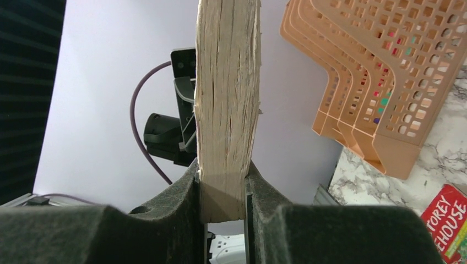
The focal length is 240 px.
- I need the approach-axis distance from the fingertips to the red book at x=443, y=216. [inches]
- 1.6in
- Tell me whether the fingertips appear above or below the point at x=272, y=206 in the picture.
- above
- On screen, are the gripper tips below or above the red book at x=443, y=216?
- above
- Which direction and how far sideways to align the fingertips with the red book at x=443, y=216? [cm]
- right by 29.6cm
